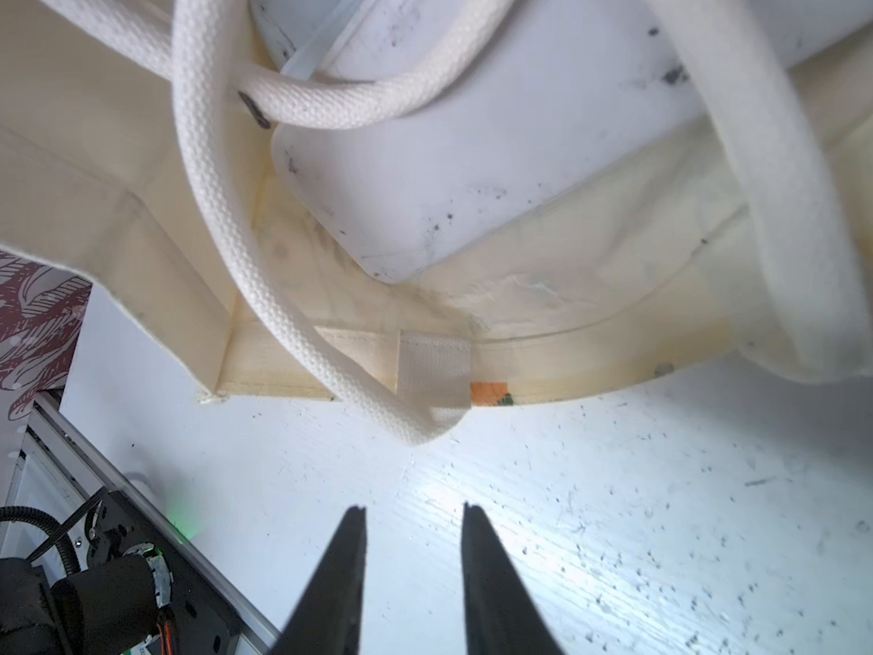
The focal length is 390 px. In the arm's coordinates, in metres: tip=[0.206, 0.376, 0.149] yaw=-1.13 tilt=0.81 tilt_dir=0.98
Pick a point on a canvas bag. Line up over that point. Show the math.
Canvas bag: pixel (16, 132)
Going straight down, the gripper lands at: (531, 454)
Error right in the picture ≈ -0.089 m
Error up in the picture ≈ 0.091 m
Picture right, in the arm's axes = (cos(yaw), sin(yaw)) = (cos(-1.13), sin(-1.13)) = (0.427, -0.904)
Picture up, in the arm's axes = (-sin(yaw), cos(yaw)) = (0.904, 0.427)
Move = error right × picture right + error up × picture up = -0.089 × (0.427, -0.904) + 0.091 × (0.904, 0.427) = (0.044, 0.119) m
Goal = tip + move = (0.206, 0.376) + (0.044, 0.119) = (0.250, 0.495) m
Length of the move = √(0.044² + 0.119²) = 0.127 m
Lined up to begin with (within 0.02 m)? 0.127 ≥ 0.02, so no
